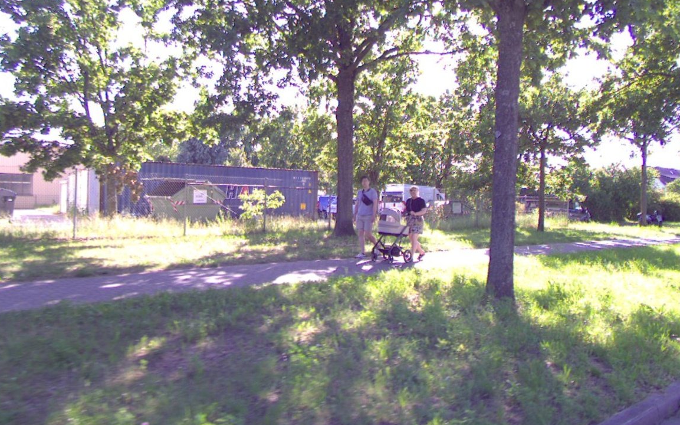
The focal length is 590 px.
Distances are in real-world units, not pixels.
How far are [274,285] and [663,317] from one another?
15.3 feet

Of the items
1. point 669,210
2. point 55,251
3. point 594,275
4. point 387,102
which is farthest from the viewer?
point 669,210

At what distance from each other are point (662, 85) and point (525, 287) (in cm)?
924

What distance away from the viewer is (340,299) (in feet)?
24.9

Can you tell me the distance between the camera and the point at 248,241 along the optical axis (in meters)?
14.8

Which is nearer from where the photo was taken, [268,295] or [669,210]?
[268,295]

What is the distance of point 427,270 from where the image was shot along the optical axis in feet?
35.0

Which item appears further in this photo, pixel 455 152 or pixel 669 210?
pixel 669 210

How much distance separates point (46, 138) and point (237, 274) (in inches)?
325

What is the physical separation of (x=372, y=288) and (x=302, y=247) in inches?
241

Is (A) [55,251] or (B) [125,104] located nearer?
(A) [55,251]

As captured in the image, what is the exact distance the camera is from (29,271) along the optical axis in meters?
8.51

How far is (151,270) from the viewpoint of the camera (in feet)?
31.2

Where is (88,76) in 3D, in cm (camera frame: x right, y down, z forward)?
(-793, -412, 1768)

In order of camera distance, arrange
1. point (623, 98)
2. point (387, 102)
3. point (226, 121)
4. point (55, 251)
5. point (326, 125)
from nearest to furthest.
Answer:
point (55, 251) → point (226, 121) → point (623, 98) → point (387, 102) → point (326, 125)

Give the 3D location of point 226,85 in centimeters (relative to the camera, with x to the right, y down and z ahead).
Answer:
(-317, -337, 1597)

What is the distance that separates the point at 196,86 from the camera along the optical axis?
1683cm

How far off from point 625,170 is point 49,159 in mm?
54915

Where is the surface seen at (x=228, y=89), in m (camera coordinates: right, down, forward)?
(-2.98, -3.14, 15.29)

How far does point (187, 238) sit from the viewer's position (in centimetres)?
1498

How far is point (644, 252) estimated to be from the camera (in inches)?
623

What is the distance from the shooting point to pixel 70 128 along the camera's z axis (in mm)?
16308

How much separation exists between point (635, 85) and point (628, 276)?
366 inches
